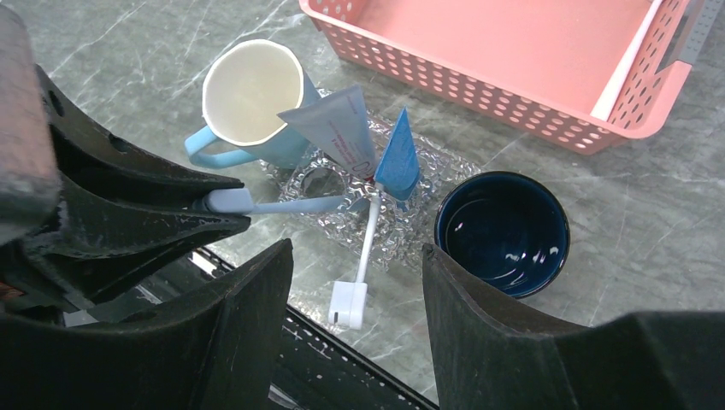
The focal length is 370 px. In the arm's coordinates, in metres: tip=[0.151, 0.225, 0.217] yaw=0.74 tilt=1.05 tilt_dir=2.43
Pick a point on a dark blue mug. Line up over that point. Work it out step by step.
Dark blue mug: pixel (502, 224)
Where the gripper would land: (397, 256)
Offset right in the image ≈ 0.084 m
Offset up in the image ≈ 0.030 m
Image right, in the arm's axes = (cos(yaw), sin(yaw)) = (cos(0.74), sin(0.74)) = (0.738, 0.674)
Image up, in the arm's axes = (-sin(yaw), cos(yaw)) = (-0.674, 0.738)
Move = offset right · image right + offset up · image up = 0.084 · (0.738, 0.674) + 0.030 · (-0.674, 0.738) = (0.042, 0.079) m
New position = tip + move = (0.151, 0.225) + (0.042, 0.079) = (0.193, 0.304) m
Length of the move = √(0.042² + 0.079²) = 0.089 m
Lined up before the move (within 0.02 m)? 0.089 ≥ 0.02, so no
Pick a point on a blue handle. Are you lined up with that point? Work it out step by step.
Blue handle: pixel (215, 161)
Where the gripper would land: (397, 256)
Offset right in the image ≈ -0.154 m
Offset up in the image ≈ 0.080 m
Image right, in the arm's axes = (cos(yaw), sin(yaw)) = (cos(0.74), sin(0.74)) = (0.738, 0.674)
Image up, in the arm's axes = (-sin(yaw), cos(yaw)) = (-0.674, 0.738)
Move = offset right · image right + offset up · image up = -0.154 · (0.738, 0.674) + 0.080 · (-0.674, 0.738) = (-0.168, -0.045) m
New position = tip + move = (0.151, 0.225) + (-0.168, -0.045) = (-0.017, 0.180) m
Length of the move = √((-0.168)² + (-0.045)²) = 0.174 m
Lined up (within 0.02 m)? 0.174 ≥ 0.02, so no
